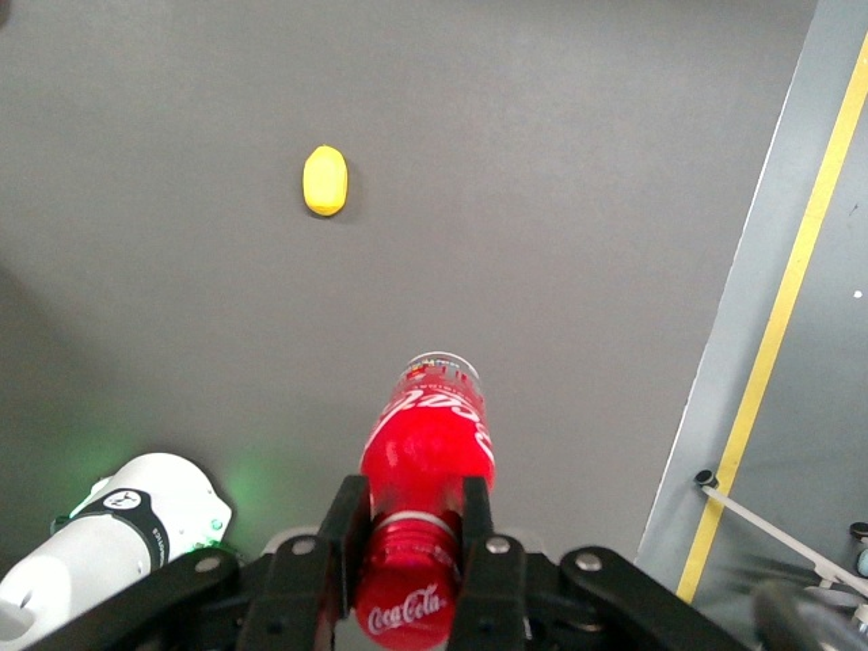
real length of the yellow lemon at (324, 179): 8.2 centimetres
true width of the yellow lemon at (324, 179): 5.1 centimetres
